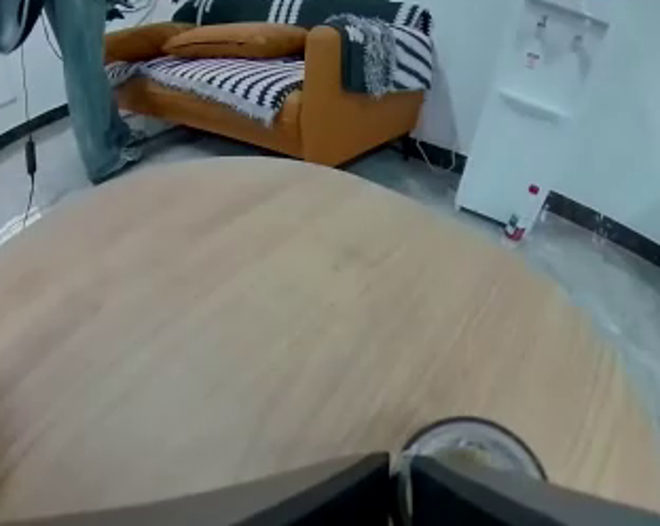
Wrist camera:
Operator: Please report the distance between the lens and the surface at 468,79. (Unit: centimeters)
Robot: 112.4 cm
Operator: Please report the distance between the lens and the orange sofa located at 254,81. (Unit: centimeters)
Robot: 95.9 cm
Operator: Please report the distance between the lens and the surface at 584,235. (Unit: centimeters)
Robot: 107.4 cm
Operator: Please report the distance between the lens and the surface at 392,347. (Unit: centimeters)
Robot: 16.4 cm
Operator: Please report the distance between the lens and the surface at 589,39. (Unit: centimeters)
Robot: 60.4 cm
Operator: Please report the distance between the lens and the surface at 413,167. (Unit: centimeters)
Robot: 135.3 cm
